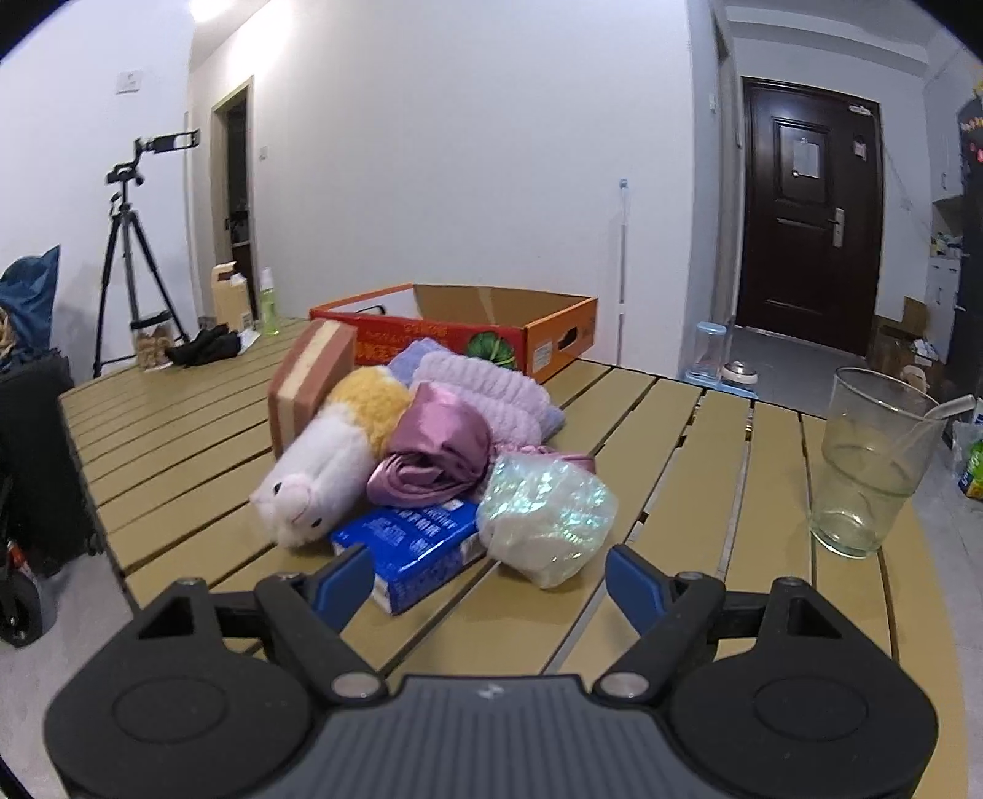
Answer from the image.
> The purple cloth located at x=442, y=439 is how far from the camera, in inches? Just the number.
8.9
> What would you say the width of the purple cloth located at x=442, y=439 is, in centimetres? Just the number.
5.3
